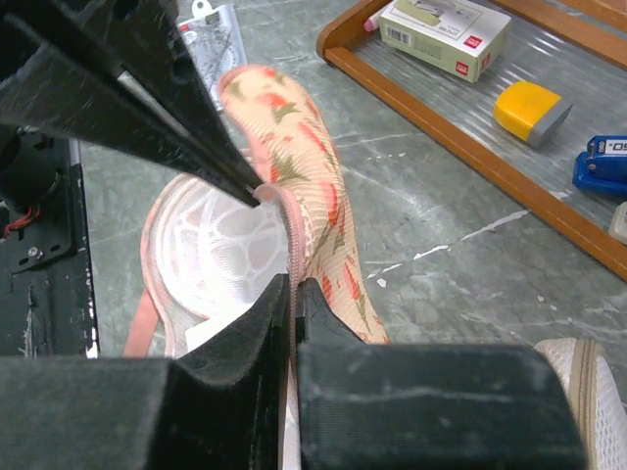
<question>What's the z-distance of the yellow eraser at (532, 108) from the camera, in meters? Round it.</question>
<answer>0.36 meters</answer>
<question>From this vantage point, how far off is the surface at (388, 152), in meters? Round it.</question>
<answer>0.41 meters</answer>
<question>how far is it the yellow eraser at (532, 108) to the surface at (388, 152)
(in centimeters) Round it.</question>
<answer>13 centimeters</answer>
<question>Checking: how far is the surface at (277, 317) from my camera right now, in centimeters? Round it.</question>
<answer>10 centimeters</answer>
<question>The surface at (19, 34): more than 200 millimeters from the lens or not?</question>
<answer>Nope</answer>
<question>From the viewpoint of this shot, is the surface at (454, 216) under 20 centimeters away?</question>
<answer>Nope</answer>
